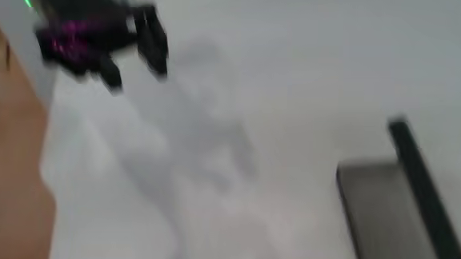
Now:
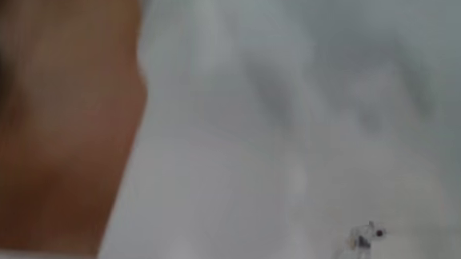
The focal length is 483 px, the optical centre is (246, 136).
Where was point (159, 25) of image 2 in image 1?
[59, 132]
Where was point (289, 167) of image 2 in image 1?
[188, 222]
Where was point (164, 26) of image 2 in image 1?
[64, 132]
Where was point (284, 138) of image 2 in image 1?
[181, 199]
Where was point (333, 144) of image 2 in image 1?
[221, 193]
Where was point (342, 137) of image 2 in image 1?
[227, 185]
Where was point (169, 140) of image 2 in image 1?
[85, 228]
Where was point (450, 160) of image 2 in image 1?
[314, 179]
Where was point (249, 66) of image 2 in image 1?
[142, 147]
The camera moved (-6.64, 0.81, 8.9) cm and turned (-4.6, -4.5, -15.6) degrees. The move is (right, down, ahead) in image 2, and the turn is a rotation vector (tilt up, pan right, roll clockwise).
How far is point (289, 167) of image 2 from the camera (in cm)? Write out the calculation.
Match in image 1: (188, 222)
Lens distortion: small
Corrected for the turn = (188, 222) rotated by (4.6, 4.5, 15.6) degrees = (211, 169)
Parallax in x = 211 - 289 = -78 px
Pixels from centre = 211 - 246 = -35 px
Depth = (focal length · move right - pixels from centre · move ahead) / parallax = (483 · (-6.64) - (-35) · 8.9) / (-78) = (-3207.12 - (-311.5)) / (-78) = -2895.62 / (-78) = 37.1 cm
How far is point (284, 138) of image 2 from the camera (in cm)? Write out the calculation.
Match in image 1: (181, 199)
Lens distortion: small
Corrected for the turn = (181, 199) rotated by (4.6, 4.5, 15.6) degrees = (210, 146)
Parallax in x = 210 - 284 = -74 px
Pixels from centre = 210 - 246 = -36 px
Depth = (focal length · move right - pixels from centre · move ahead) / parallax = (483 · (-6.64) - (-36) · 8.9) / (-74) = (-3207.12 - (-320.4)) / (-74) = -2886.72 / (-74) = 39.0 cm
